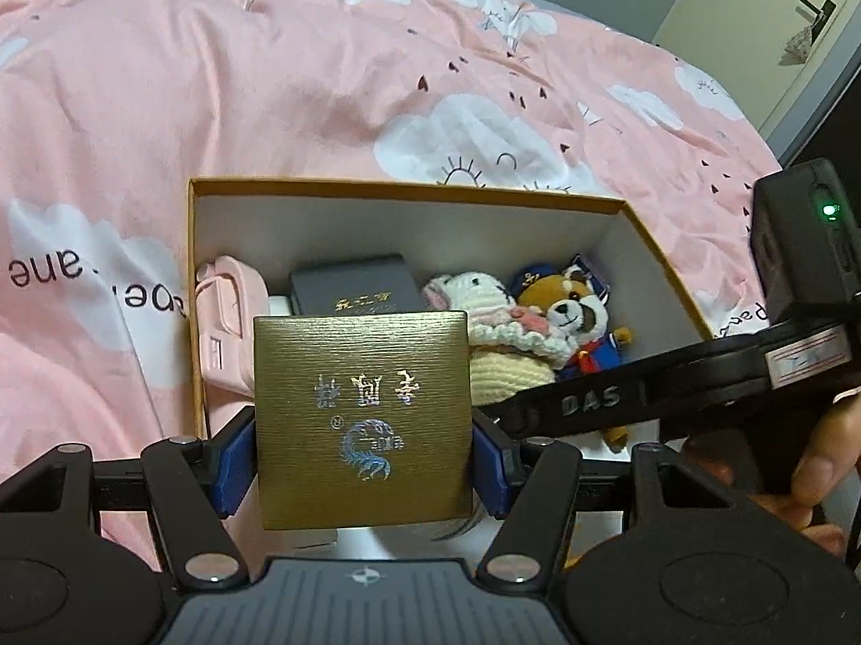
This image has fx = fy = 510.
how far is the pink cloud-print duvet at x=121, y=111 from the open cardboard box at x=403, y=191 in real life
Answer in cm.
19.9cm.
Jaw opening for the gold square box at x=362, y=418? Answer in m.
0.053m.
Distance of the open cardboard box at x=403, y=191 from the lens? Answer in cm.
28.2cm.
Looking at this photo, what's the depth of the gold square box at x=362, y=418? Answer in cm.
12.3cm.
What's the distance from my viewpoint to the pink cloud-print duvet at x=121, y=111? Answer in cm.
30.4cm.
